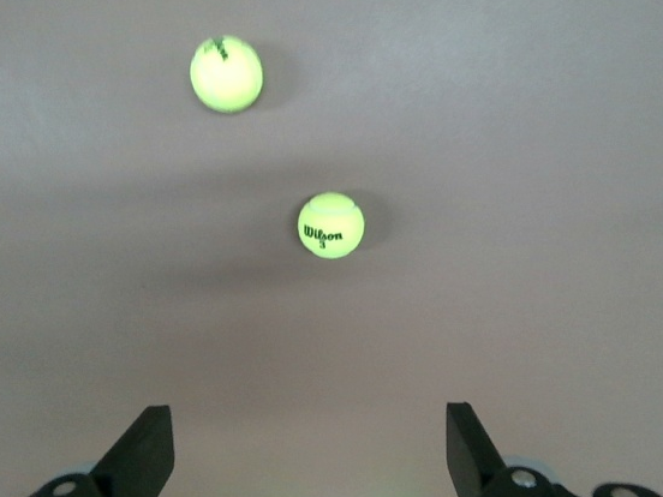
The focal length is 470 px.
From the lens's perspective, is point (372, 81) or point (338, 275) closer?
point (372, 81)

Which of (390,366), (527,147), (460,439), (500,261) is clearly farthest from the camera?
(390,366)

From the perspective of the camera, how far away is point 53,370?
1.936ft

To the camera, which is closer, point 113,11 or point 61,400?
point 113,11

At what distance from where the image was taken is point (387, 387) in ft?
1.914

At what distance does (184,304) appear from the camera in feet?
1.831

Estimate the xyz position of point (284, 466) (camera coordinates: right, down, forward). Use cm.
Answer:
(-6.3, 29.1, 62.3)

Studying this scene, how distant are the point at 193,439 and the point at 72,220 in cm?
31.7

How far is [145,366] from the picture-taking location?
0.585 meters

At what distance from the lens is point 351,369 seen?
1.894ft

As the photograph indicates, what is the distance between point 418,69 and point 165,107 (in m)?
0.269

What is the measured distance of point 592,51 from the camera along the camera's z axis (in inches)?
18.22

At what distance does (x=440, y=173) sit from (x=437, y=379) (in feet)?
0.845

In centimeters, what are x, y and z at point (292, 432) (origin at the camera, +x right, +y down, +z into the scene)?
(-5.0, 24.0, 60.7)

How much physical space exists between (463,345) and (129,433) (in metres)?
0.489

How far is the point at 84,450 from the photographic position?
0.625 metres

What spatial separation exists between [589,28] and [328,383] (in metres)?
0.489

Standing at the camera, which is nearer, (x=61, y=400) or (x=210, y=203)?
(x=210, y=203)

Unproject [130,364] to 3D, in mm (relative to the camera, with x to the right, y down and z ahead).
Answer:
(-251, 145, 584)

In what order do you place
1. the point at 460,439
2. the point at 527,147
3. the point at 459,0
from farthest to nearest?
the point at 527,147 > the point at 459,0 > the point at 460,439

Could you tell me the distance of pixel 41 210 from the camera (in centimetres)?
53.0

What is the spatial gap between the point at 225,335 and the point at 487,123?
38.8 centimetres

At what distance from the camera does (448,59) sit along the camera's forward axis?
1.542ft
